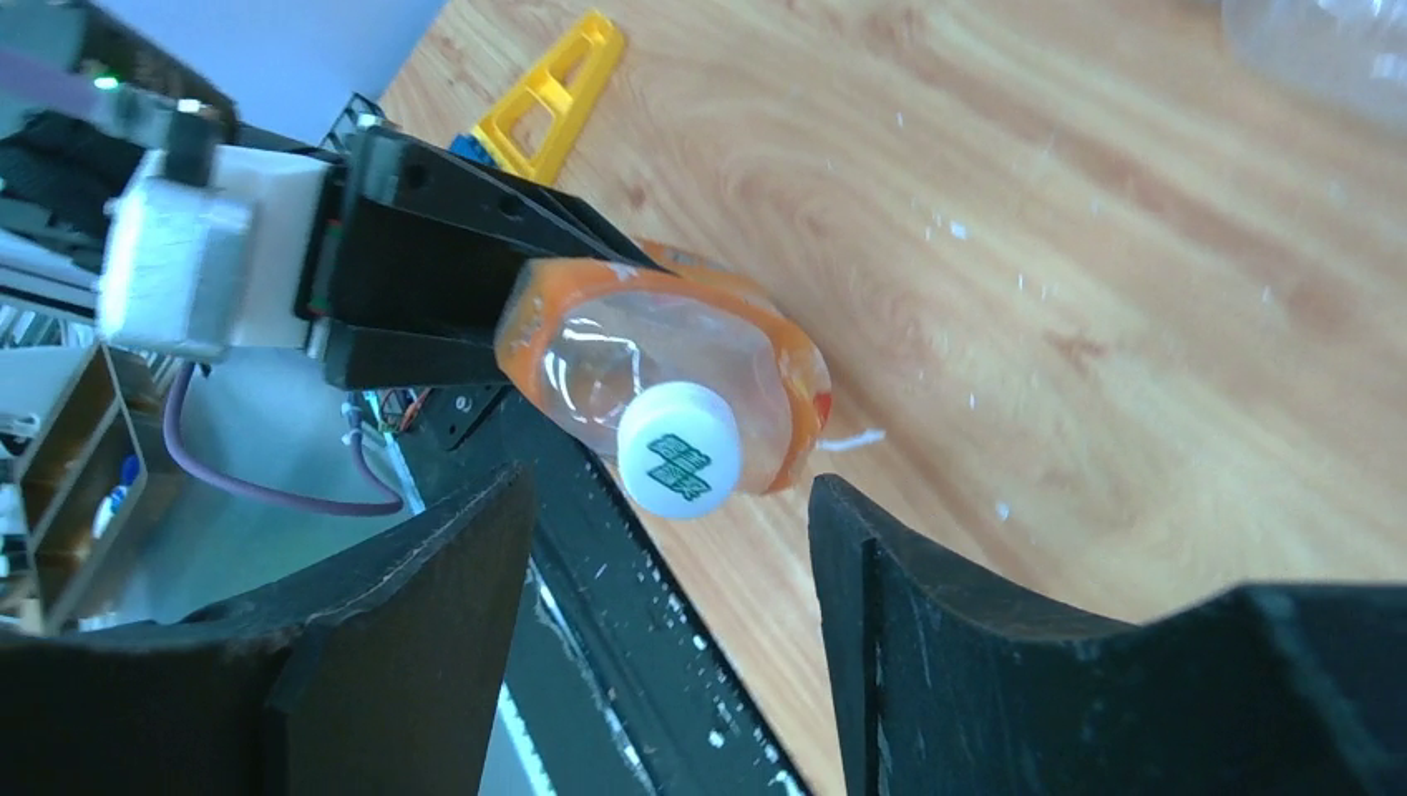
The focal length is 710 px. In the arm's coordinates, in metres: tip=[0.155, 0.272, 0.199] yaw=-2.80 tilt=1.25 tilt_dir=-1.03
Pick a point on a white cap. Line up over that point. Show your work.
White cap: at (676, 435)
Going straight down, the gripper lands at: (716, 494)
Offset right in the picture ≈ -0.004 m
Offset up in the picture ≈ 0.012 m
Picture right, in the arm's axes = (cos(yaw), sin(yaw)) = (cos(-2.80), sin(-2.80)) = (-0.942, -0.335)
Picture up, in the arm's axes = (-sin(yaw), cos(yaw)) = (0.335, -0.942)
Move = offset right · picture right + offset up · picture up = -0.004 · (-0.942, -0.335) + 0.012 · (0.335, -0.942) = (0.008, -0.010) m
Goal = tip + move = (0.155, 0.272) + (0.008, -0.010) = (0.163, 0.262) m
Distance to move = √(0.008² + (-0.010)²) = 0.013 m
Lined up before the move (within 0.02 m)? 0.013 < 0.02, so yes
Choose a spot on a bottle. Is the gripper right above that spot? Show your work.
Bottle: at (657, 357)
Going straight down, the gripper lands at: (716, 494)
Offset right in the picture ≈ -0.020 m
Offset up in the picture ≈ 0.040 m
Picture right, in the arm's axes = (cos(yaw), sin(yaw)) = (cos(-2.80), sin(-2.80)) = (-0.942, -0.335)
Picture up, in the arm's axes = (-sin(yaw), cos(yaw)) = (0.335, -0.942)
Move = offset right · picture right + offset up · picture up = -0.020 · (-0.942, -0.335) + 0.040 · (0.335, -0.942) = (0.032, -0.031) m
Goal = tip + move = (0.155, 0.272) + (0.032, -0.031) = (0.187, 0.241) m
Distance to move = √(0.032² + (-0.031)²) = 0.045 m
Lined up (within 0.02 m)? 0.045 ≥ 0.02, so no
